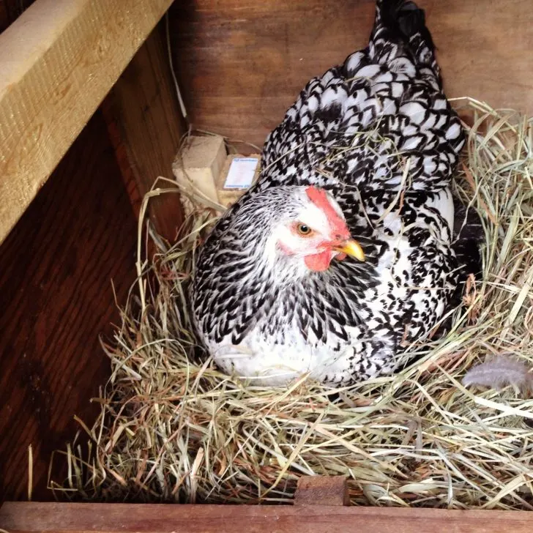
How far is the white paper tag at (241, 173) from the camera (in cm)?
75.4
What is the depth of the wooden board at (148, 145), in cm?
68.0
